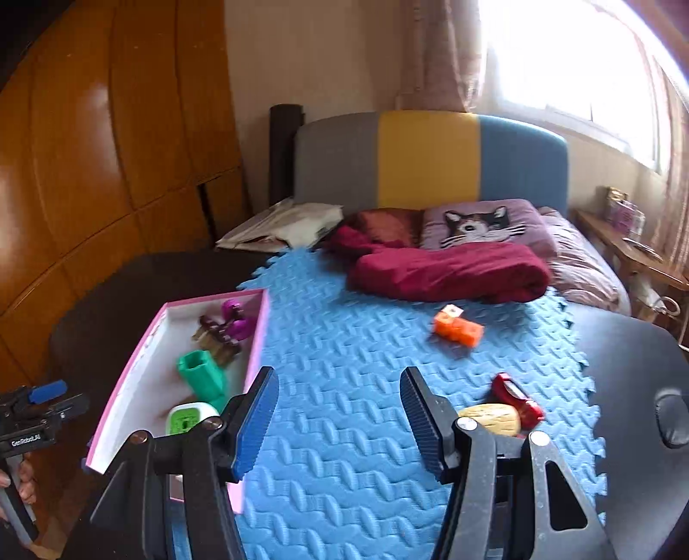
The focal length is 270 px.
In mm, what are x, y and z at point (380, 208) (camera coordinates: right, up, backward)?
(155, 341, -933)

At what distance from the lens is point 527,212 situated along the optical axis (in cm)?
58.6

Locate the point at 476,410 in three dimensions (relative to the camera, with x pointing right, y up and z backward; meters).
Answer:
(0.124, -0.098, -0.199)

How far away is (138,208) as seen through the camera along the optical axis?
831mm

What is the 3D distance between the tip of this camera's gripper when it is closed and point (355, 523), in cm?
14.2

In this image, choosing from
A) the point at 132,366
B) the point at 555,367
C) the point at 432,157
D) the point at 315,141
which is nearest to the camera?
the point at 555,367

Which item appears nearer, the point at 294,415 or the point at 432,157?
the point at 294,415

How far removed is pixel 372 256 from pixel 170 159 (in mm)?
1141

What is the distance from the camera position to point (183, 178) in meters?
1.020

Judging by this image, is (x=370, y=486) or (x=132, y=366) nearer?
(x=370, y=486)

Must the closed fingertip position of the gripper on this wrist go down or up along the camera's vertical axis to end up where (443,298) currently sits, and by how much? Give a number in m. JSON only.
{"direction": "up", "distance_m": 0.040}

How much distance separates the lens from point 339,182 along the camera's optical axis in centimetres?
98.9

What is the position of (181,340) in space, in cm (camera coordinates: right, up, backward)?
(-23.4, -6.0, -34.3)

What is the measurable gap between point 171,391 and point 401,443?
10.66 inches

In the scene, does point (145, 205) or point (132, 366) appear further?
point (145, 205)

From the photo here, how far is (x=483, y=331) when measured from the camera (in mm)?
314

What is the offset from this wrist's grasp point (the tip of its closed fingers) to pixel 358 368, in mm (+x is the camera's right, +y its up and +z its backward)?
(21, -39, -160)

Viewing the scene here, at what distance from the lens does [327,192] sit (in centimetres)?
102.5

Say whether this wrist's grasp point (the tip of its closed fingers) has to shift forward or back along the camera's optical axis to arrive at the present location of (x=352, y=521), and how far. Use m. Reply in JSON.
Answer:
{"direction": "forward", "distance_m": 0.026}

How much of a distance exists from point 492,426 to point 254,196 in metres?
1.654

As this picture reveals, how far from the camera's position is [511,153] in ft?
2.237

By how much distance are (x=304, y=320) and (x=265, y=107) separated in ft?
4.533

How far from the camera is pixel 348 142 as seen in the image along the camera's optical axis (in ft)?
2.993

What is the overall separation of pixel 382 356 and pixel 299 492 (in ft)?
0.580

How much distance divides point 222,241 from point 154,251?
482 mm

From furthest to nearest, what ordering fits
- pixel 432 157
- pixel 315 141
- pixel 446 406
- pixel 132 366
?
pixel 315 141, pixel 432 157, pixel 132 366, pixel 446 406

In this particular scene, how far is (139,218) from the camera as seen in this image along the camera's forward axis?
84.8 centimetres
